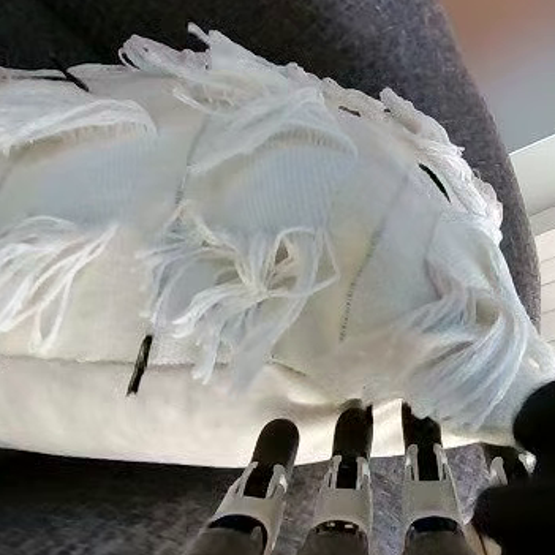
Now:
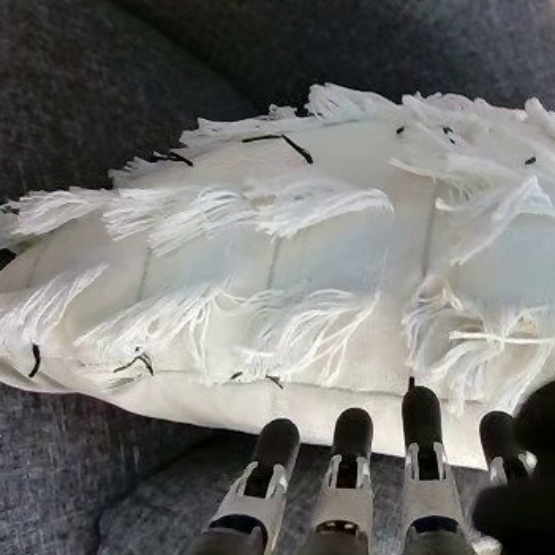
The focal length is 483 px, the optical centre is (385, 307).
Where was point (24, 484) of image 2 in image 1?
out of view
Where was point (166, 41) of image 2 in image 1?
[33, 3]
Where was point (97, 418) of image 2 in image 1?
out of view
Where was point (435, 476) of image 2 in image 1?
on the gripper
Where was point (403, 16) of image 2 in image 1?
[311, 35]
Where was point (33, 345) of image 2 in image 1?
out of view
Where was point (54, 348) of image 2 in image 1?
out of view
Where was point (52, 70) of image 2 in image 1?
out of view
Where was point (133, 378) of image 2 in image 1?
out of view
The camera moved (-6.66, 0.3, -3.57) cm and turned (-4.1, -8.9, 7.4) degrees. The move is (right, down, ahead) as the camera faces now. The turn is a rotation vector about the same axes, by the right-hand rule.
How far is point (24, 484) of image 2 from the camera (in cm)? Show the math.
Same point in image 1: out of view, so can't triangulate
Estimated depth ≈ 28.8 cm
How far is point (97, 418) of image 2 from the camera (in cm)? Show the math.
Same point in image 1: out of view, so can't triangulate
Estimated depth ≈ 33.4 cm
